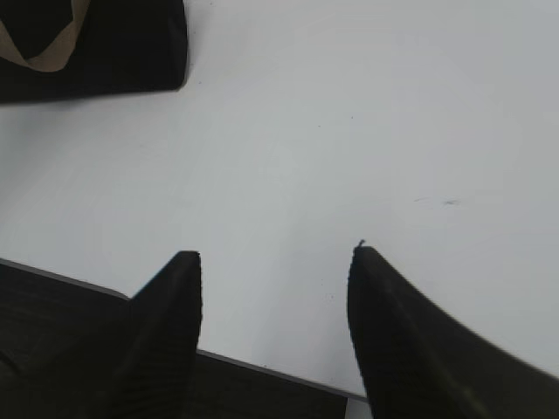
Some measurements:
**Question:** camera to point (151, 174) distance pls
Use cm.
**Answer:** 38.8

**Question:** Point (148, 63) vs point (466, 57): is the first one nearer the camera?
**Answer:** Yes

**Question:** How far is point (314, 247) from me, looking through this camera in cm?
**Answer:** 35.7

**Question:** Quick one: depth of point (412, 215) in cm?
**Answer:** 38.0

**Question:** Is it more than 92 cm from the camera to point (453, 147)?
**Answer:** No

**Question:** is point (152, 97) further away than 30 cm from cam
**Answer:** Yes

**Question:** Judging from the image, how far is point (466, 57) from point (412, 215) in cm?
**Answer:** 23.9

